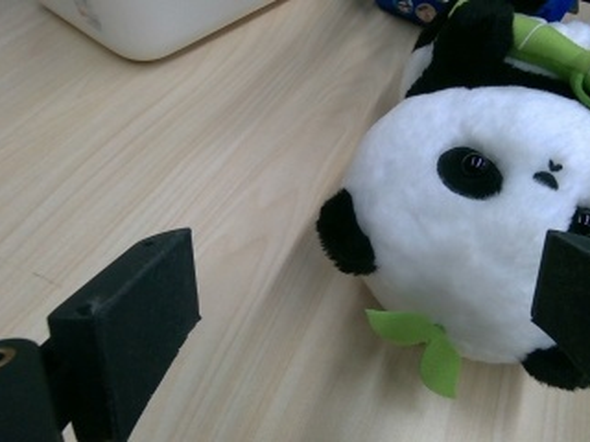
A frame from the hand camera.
The vertical direction in the picture that takes the plush panda to the thin green felt leaf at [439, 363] is down.
Horizontal centring requires the plush panda to move toward the left.
